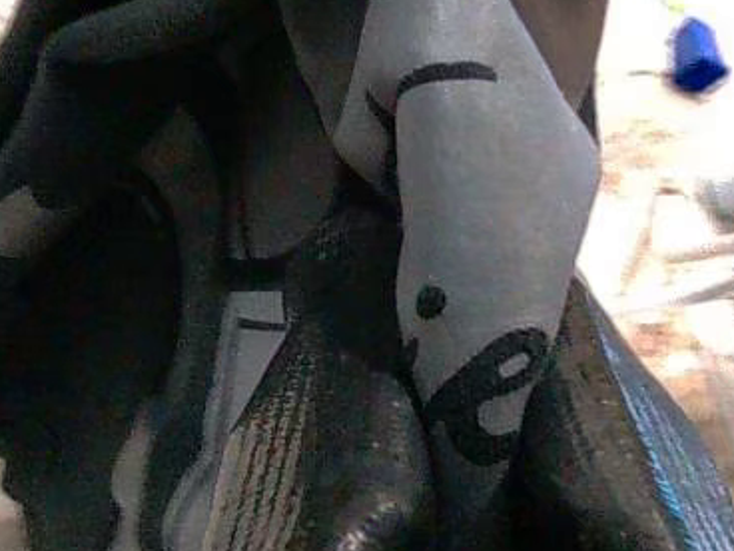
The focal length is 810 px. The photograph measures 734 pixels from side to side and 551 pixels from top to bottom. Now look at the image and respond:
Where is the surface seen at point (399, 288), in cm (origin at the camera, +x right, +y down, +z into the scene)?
(0.3, 0.1, 6.6)

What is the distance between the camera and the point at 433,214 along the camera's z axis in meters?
0.062

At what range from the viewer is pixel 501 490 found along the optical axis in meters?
0.064

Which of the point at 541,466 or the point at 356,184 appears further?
the point at 356,184

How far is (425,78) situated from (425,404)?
2.5 centimetres

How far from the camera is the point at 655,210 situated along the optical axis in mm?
1108

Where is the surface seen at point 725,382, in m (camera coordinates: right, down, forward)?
(0.475, 0.139, 1.093)

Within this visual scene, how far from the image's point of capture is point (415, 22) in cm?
6.4

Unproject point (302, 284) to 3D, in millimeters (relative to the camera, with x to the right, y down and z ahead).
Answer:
(-6, 1, 72)

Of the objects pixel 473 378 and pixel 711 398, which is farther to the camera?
pixel 711 398

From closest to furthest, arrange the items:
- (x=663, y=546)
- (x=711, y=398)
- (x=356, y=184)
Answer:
(x=663, y=546)
(x=356, y=184)
(x=711, y=398)

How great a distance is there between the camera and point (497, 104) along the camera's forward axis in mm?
61

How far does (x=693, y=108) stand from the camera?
3.885 ft

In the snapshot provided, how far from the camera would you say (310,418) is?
2.42 inches

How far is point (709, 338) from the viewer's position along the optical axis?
3.592 ft

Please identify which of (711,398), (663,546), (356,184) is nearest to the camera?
(663,546)

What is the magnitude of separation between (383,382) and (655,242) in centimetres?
110.5

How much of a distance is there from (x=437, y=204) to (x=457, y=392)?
0.047 ft

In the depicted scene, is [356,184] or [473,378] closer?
[473,378]

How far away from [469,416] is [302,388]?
0.013m

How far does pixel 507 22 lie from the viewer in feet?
0.211

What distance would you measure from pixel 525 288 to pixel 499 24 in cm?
2.1
